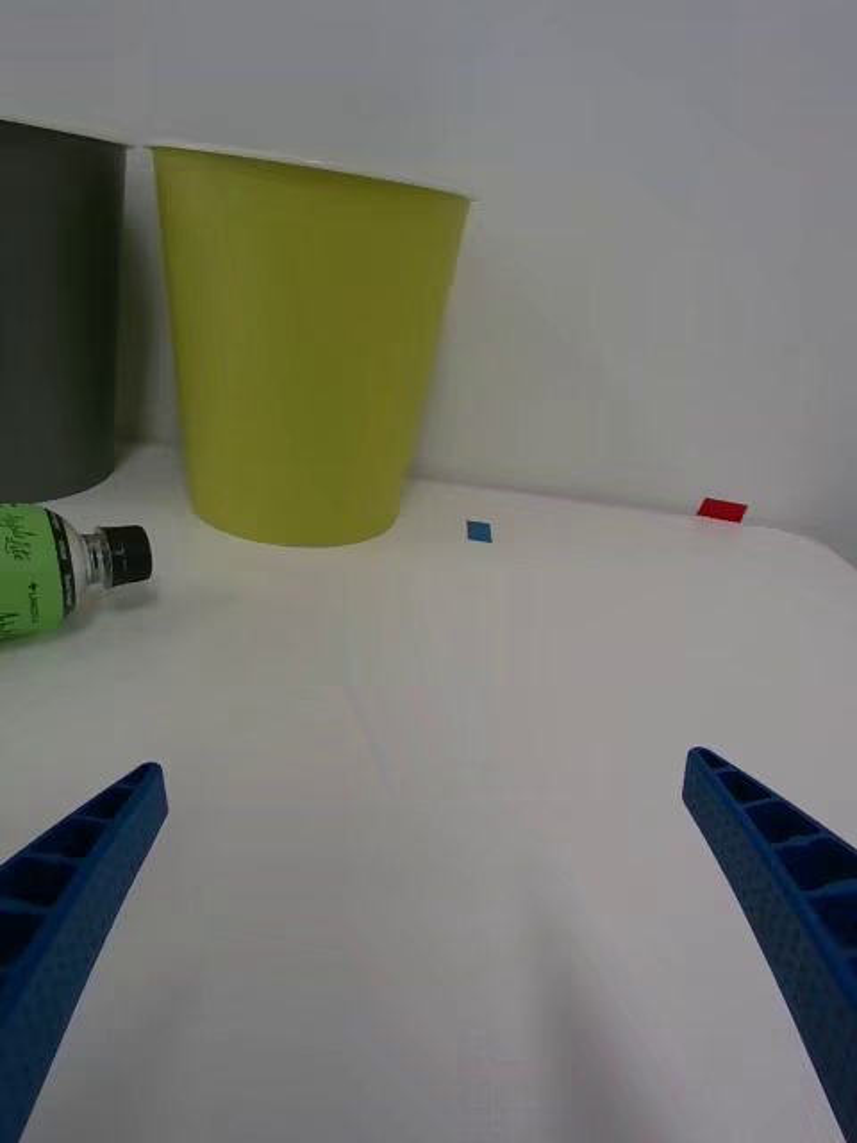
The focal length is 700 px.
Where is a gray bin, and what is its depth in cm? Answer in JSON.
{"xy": [61, 216], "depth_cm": 40.5}
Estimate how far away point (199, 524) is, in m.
0.49
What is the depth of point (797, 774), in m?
0.34
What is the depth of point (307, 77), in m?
0.49
